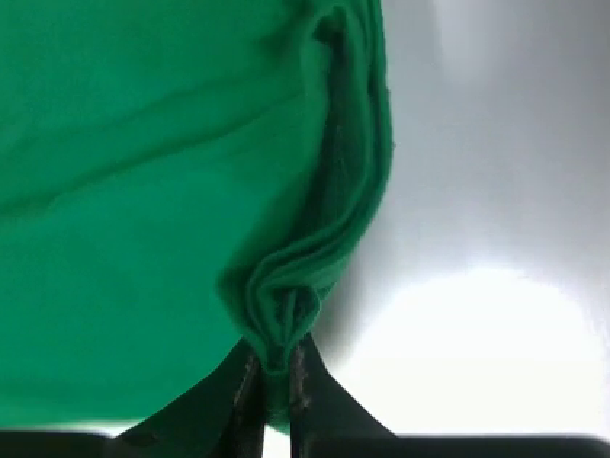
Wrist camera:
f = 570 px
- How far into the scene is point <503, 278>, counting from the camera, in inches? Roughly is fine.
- around 8 in
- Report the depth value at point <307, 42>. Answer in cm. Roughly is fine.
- around 18 cm
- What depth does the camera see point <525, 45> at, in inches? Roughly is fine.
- around 7 in
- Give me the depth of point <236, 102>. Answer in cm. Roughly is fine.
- around 20 cm
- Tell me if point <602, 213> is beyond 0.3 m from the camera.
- nope
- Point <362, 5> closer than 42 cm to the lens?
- yep
